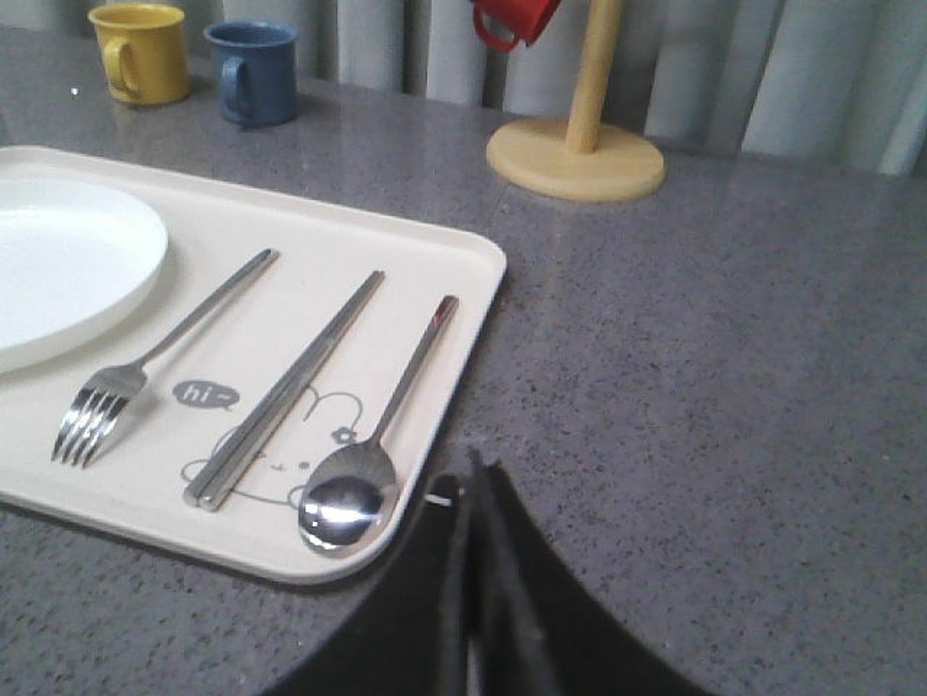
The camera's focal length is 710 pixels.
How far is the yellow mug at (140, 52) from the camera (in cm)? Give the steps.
True size ≈ 6.9 cm
Edge pixels: (102, 56), (184, 49)
Apparent size = √((184 − 102)² + (56 − 49)²) = 82 px
Depth = focal length × true size / apparent size = 710 × 6.9 / 82 = 59.7 cm
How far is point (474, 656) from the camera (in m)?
0.100
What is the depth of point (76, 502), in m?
0.282
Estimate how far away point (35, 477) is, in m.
0.290
